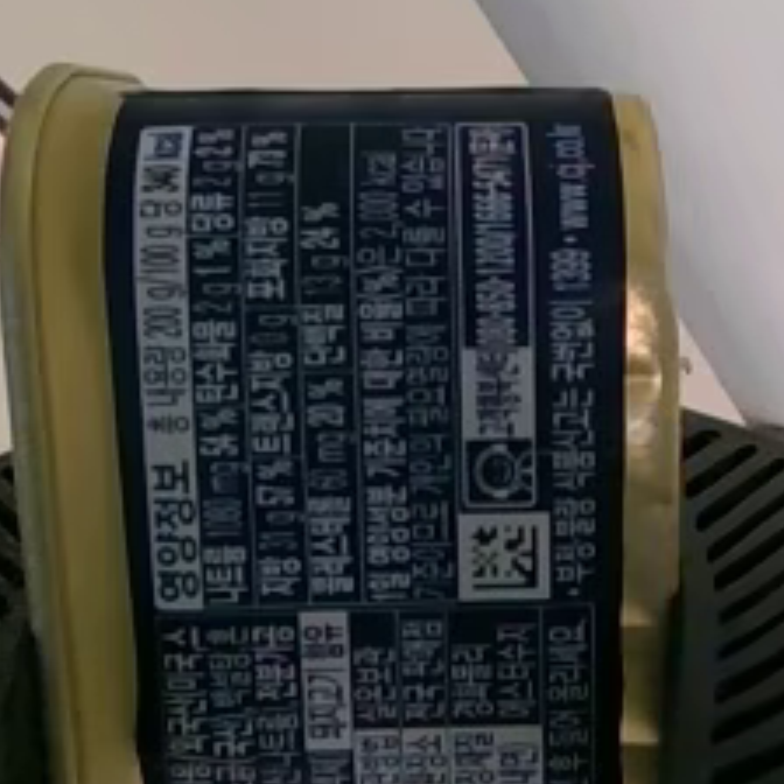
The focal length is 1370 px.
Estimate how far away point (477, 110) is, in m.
0.099
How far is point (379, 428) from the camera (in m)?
0.098
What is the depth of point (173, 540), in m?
0.099
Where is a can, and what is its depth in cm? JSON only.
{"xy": [386, 607], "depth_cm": 10.1}
